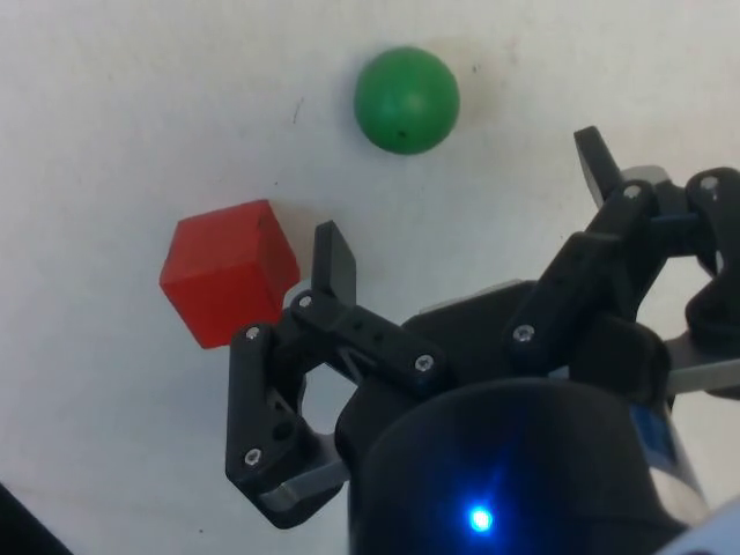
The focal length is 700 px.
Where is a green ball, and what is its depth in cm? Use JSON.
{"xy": [407, 98], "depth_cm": 27.9}
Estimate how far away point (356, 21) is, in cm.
29.7
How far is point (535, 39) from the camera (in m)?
0.30
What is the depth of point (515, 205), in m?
0.36
